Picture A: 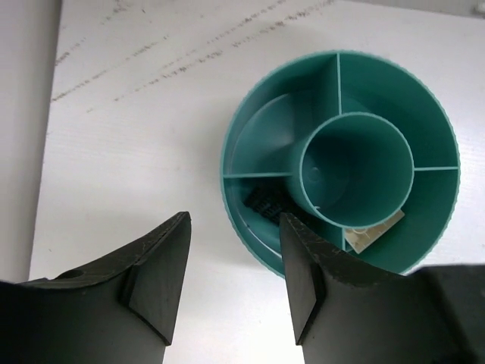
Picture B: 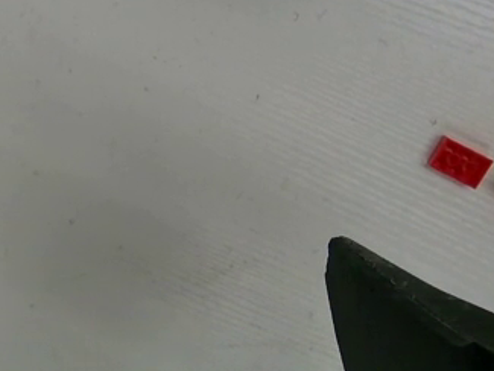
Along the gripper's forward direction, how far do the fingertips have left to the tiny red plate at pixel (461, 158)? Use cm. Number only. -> 10.7
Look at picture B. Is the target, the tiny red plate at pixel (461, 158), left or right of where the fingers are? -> right
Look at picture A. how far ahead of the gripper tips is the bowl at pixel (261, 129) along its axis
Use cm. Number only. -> 10.7
